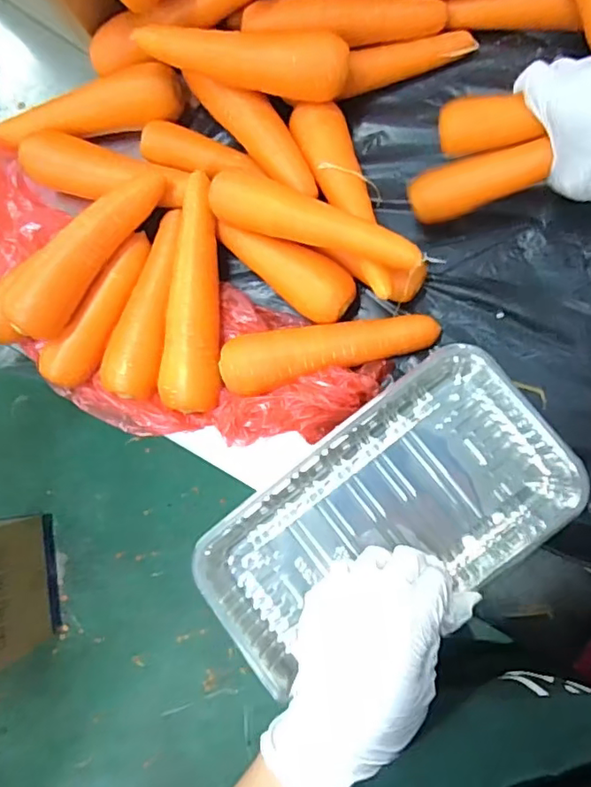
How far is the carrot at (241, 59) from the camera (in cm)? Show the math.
Edges: (137, 44), (349, 52)
True span ≈ 17.0 cm
Span in the image = sqrt((349 - 137)^2 + (52 - 44)^2) = 212 px
Focal length ≈ 570 px
Distance = focal length * true span / span in the image = 570 * 17.0 / 212 = 45.7 cm
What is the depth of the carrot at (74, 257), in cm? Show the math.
Edges: (142, 175), (20, 337)
True span ≈ 16.9 cm
Span in the image = sqrt((142 - 20)^2 + (337 - 175)^2) = 203 px
Distance = focal length * true span / span in the image = 570 * 16.9 / 203 = 47.5 cm
